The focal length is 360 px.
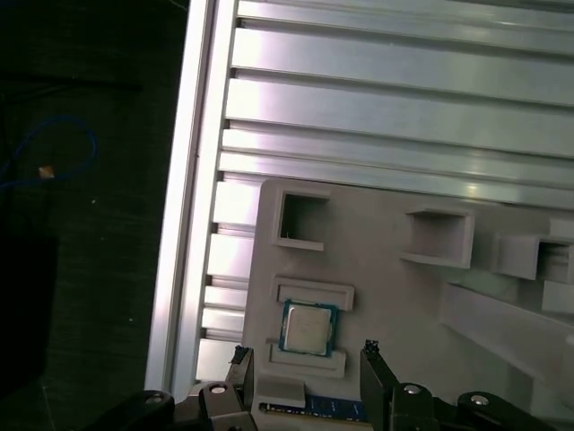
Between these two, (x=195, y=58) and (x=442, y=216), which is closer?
(x=442, y=216)

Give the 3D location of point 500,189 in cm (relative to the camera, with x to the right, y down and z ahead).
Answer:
(16.3, -2.3, 26.9)

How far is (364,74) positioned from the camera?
0.890ft

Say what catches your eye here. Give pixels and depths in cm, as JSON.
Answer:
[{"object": "cpu", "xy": [308, 327], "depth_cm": 24.7}]

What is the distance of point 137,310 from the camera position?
1.108m

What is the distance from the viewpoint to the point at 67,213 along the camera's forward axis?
3.661ft

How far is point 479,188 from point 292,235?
0.147 meters

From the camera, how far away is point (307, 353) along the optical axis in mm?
249

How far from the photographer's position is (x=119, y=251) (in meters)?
1.114

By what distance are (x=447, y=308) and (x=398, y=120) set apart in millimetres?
144

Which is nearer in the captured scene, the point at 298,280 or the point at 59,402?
the point at 298,280

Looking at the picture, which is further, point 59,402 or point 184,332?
point 59,402

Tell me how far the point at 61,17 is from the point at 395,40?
4.214 ft

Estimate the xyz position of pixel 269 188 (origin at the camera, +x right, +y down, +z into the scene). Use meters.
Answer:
(-0.013, -0.024, 0.264)

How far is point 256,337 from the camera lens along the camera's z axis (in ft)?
0.855

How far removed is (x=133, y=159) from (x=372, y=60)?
1017 millimetres

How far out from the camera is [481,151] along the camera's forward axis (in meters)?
0.270

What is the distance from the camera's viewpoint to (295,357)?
0.824 ft
